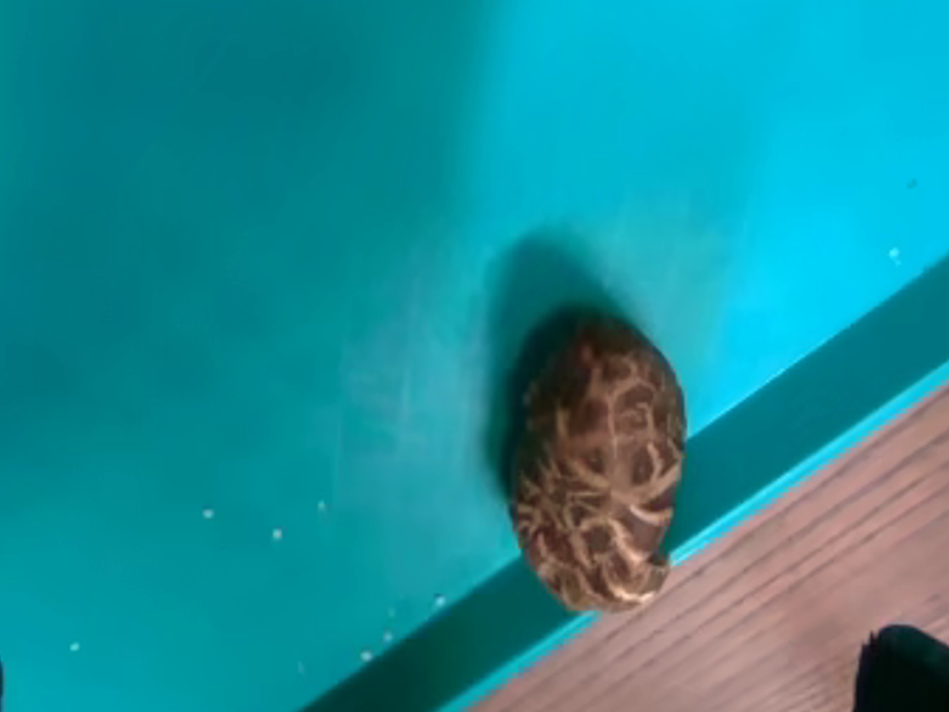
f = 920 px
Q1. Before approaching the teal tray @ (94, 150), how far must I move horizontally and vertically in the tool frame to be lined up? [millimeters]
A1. Left: 57mm, then up: 32mm.

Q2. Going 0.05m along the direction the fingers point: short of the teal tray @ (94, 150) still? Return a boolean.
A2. True

